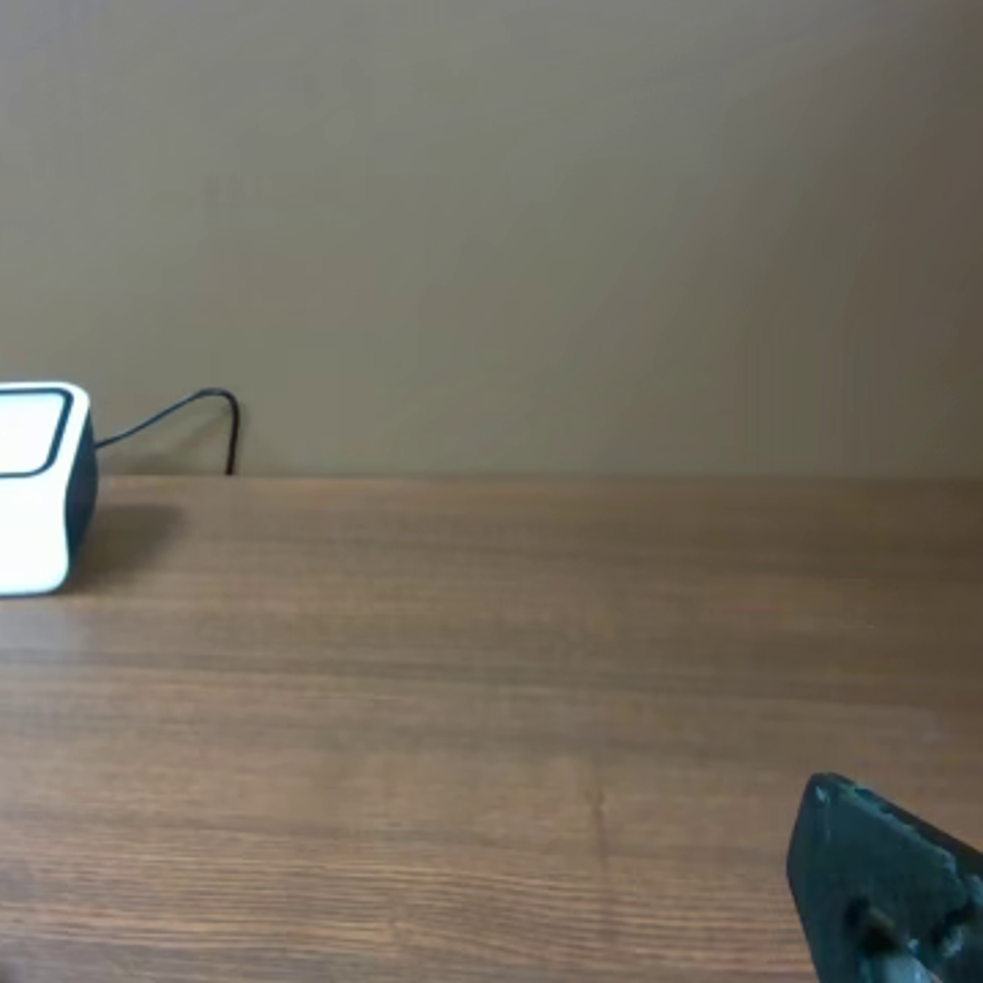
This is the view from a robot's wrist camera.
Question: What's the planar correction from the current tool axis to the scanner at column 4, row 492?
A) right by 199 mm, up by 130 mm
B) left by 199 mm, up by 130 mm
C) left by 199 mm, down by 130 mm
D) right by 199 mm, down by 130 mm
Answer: C

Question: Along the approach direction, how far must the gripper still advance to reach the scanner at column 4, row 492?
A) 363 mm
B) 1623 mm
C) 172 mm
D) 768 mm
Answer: A

